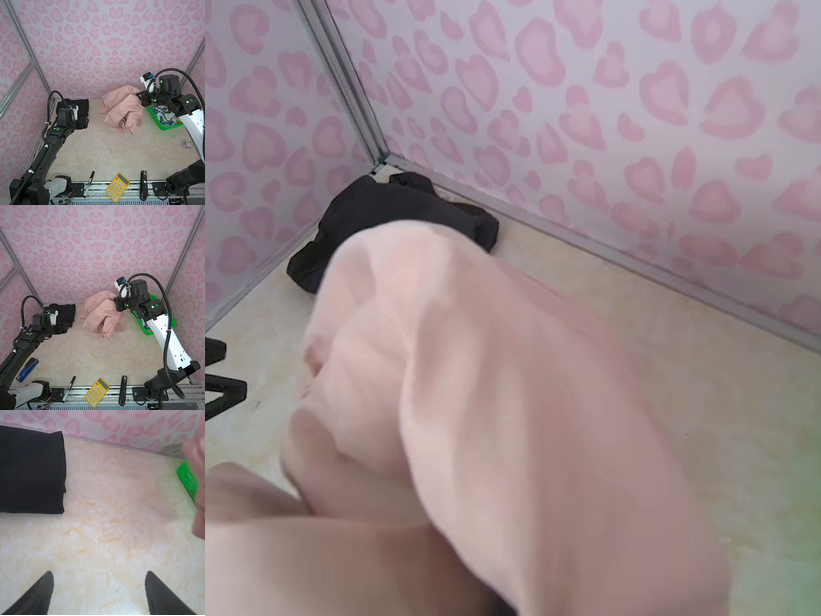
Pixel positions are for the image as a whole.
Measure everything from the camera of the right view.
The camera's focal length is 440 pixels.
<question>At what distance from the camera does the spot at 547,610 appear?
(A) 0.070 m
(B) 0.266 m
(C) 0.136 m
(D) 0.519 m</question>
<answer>(A)</answer>
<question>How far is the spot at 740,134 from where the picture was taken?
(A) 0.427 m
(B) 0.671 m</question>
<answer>(A)</answer>
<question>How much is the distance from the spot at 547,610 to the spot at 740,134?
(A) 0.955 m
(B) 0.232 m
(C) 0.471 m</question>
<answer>(C)</answer>
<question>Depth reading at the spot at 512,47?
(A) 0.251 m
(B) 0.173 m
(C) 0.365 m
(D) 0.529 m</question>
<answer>(D)</answer>
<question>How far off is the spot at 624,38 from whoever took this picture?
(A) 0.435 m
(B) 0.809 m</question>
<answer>(A)</answer>
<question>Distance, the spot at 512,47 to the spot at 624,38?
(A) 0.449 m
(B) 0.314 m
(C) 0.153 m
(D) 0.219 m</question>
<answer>(C)</answer>
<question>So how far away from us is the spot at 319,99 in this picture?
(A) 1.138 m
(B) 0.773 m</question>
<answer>(B)</answer>
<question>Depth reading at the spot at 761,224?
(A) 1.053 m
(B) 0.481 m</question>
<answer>(B)</answer>
